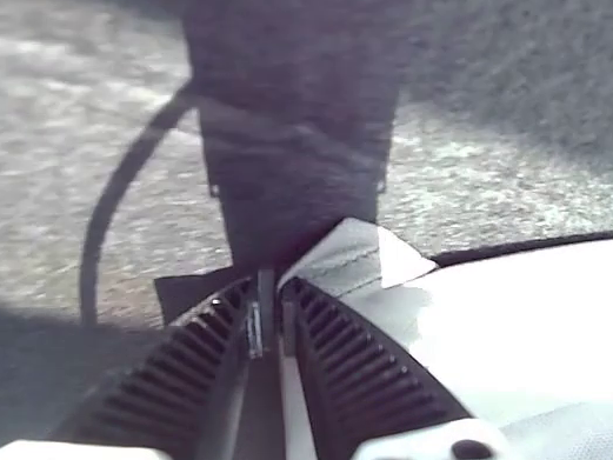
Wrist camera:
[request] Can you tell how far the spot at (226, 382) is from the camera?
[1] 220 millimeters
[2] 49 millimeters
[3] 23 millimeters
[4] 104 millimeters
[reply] 4
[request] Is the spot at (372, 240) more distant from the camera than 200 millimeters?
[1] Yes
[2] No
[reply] 2
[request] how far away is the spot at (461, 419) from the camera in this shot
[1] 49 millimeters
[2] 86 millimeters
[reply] 2
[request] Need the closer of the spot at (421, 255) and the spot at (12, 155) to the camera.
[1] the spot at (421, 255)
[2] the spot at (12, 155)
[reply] 2
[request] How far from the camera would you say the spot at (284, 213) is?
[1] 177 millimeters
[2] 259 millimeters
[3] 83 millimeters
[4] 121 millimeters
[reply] 4
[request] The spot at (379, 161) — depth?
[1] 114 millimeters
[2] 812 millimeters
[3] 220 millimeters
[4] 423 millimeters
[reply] 1
